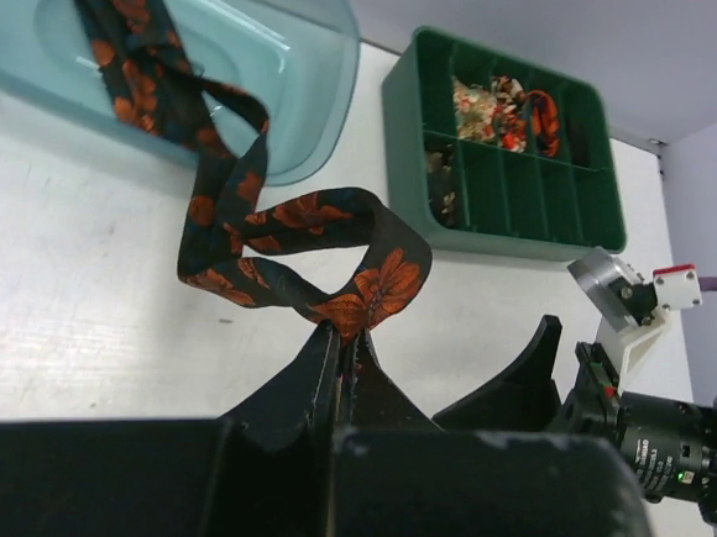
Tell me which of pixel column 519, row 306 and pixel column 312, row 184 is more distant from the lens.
pixel column 519, row 306

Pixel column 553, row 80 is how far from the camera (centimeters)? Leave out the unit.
63.9

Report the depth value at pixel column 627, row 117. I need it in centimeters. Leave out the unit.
80.1

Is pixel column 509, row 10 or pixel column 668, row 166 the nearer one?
pixel column 509, row 10

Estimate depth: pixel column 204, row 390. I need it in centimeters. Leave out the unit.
41.6

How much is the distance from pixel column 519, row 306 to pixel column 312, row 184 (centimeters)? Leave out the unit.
29.9

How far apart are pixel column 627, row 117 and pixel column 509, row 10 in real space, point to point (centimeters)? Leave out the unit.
35.0

